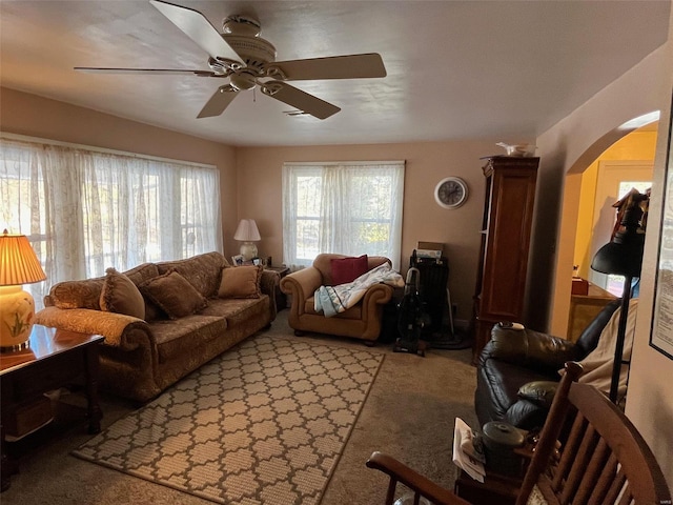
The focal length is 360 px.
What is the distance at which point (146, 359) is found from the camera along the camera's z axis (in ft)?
8.43

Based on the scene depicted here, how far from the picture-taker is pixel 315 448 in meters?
2.22

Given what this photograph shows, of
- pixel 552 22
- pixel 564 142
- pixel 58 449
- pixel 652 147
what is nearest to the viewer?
pixel 552 22

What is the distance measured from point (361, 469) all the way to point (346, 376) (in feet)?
3.79

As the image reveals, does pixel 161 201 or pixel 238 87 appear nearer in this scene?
pixel 238 87

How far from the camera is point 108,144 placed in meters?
3.50

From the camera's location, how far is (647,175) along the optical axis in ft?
12.5

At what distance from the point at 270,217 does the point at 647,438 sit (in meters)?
4.87

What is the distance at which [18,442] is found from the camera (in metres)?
2.03

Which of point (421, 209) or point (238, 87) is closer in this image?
point (238, 87)

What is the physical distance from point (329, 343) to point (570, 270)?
2.40m

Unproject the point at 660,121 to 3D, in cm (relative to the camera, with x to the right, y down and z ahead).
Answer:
(99, -40, 111)

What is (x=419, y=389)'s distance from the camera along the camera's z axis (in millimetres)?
2963

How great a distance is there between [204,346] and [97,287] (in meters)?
0.97

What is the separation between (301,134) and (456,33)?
282cm

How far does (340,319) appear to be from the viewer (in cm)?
397

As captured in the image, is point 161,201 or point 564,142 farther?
point 161,201

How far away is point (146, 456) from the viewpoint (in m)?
2.11

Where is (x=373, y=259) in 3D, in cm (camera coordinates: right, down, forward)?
(48, 9, 466)

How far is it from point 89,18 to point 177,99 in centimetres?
127

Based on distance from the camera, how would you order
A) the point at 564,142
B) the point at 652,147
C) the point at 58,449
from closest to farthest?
the point at 58,449, the point at 564,142, the point at 652,147

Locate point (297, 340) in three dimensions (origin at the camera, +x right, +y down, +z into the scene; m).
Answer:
(-0.44, 0.98, 4.04)

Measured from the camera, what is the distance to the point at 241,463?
2.08 m
